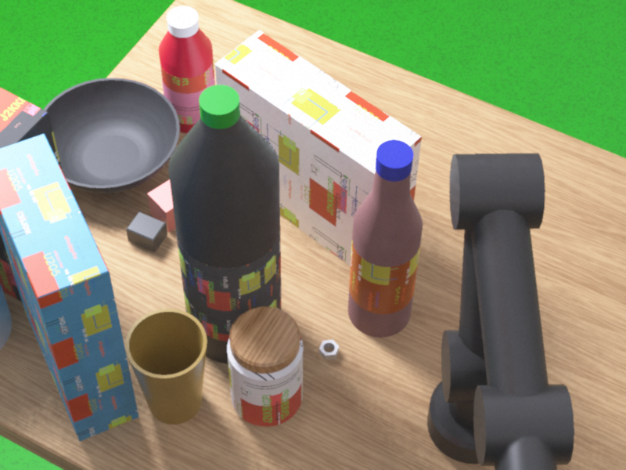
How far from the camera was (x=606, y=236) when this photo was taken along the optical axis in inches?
50.00

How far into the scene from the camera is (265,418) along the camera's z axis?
112.3cm

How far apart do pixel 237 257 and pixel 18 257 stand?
6.88 inches

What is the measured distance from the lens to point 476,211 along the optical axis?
0.965 meters

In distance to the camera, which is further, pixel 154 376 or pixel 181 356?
pixel 181 356

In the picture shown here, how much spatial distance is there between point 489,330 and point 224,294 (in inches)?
9.60

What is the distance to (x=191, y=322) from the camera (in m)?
1.093

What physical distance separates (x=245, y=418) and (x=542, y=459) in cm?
31.1

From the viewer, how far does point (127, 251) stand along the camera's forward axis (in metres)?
1.252

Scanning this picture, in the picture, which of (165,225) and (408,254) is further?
(165,225)

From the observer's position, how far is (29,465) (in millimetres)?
2013

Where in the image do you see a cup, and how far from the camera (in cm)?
(167, 354), 113.7 cm

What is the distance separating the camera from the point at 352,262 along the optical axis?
1.138m

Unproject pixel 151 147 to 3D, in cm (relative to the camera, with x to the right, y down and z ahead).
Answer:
(-16.7, -9.0, 132.3)

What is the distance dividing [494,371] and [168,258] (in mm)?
412

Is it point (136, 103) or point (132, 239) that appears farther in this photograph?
point (136, 103)

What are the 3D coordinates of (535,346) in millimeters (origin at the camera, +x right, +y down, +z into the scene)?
(165, 83, 950)

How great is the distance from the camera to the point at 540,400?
93.7cm

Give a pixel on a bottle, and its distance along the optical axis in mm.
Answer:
(226, 218), 999 mm
